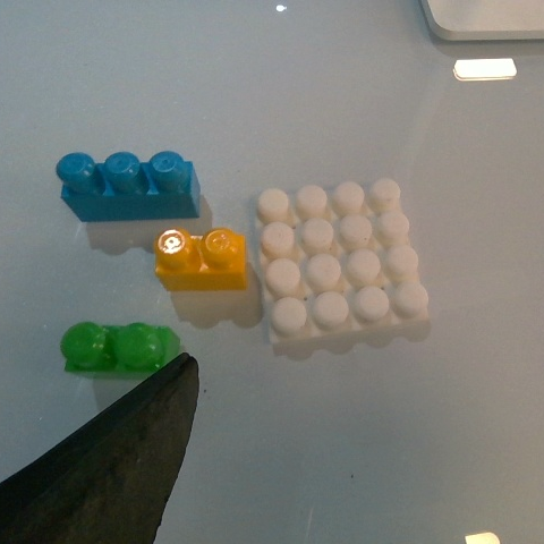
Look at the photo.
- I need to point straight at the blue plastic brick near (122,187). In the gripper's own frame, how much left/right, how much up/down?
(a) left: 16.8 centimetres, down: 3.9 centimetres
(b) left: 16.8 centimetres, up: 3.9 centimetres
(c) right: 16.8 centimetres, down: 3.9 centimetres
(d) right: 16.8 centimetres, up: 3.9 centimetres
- a
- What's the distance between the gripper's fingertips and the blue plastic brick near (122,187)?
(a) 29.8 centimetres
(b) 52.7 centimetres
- a
